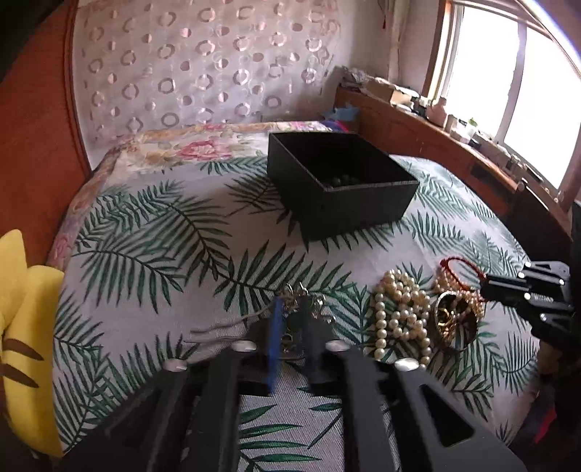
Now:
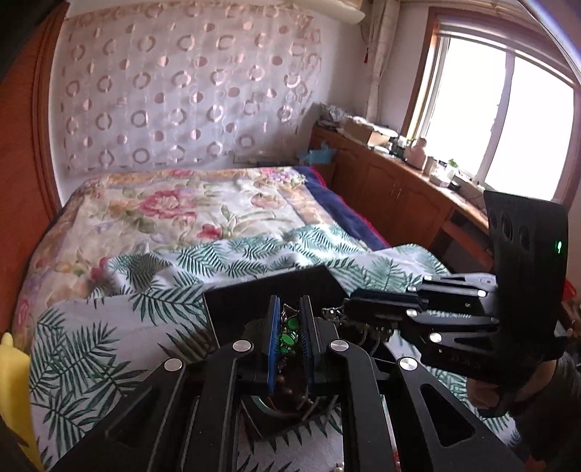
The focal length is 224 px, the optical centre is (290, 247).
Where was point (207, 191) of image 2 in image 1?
[240, 140]
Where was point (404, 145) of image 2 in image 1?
[426, 104]
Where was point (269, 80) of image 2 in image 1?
[291, 45]
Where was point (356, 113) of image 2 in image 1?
[378, 75]
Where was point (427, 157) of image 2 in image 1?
[448, 115]
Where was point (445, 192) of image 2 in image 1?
[465, 146]
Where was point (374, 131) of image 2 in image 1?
[396, 90]
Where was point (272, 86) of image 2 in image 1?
[294, 50]
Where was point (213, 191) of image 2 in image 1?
[246, 139]
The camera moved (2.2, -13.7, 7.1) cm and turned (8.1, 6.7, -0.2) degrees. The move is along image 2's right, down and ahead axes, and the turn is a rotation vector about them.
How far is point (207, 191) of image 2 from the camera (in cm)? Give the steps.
In image 1: (240, 140)
Lens distortion: too large to triangulate
Estimated depth ~ 100.9 cm
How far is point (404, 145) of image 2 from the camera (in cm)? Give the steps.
In image 1: (426, 104)
Lens distortion: too large to triangulate
Estimated depth ~ 150.5 cm
